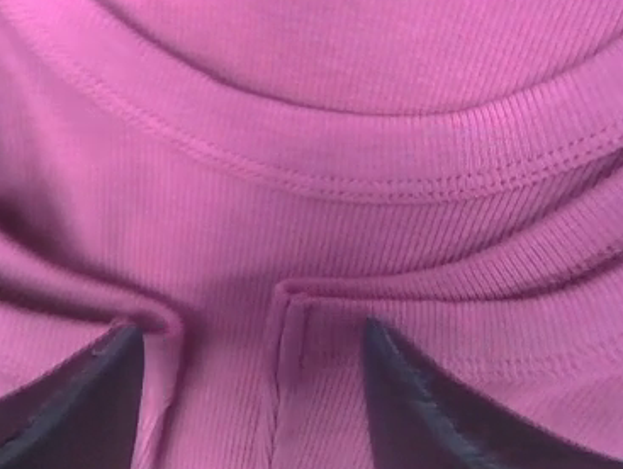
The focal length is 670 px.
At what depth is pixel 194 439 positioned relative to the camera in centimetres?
17.9

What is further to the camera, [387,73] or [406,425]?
[387,73]

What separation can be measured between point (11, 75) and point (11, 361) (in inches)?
2.76

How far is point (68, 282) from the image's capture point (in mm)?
164

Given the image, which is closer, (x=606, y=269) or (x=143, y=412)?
(x=606, y=269)

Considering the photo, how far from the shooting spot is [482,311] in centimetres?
15.1

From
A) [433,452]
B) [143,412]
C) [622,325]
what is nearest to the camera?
[433,452]

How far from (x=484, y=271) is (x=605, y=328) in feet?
0.090

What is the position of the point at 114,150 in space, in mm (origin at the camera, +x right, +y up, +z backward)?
(-48, 20, -161)

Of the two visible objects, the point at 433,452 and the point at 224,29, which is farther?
the point at 224,29

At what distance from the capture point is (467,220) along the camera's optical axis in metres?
0.154

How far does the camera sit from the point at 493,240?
0.154m

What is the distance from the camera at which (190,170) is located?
6.28 inches

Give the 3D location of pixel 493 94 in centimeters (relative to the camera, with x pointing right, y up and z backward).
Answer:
(3.9, 3.0, -14.9)

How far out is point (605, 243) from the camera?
0.150 m

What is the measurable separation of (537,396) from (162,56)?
11.5 centimetres

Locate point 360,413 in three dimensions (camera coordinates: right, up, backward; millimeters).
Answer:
(12, -44, -166)

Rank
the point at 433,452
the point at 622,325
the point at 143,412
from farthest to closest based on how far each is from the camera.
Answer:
the point at 143,412
the point at 622,325
the point at 433,452

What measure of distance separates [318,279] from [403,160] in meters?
0.034

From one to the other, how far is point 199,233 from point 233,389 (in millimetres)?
42

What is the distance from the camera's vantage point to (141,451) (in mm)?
178

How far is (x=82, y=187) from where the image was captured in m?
0.166

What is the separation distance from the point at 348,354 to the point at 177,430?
55 mm
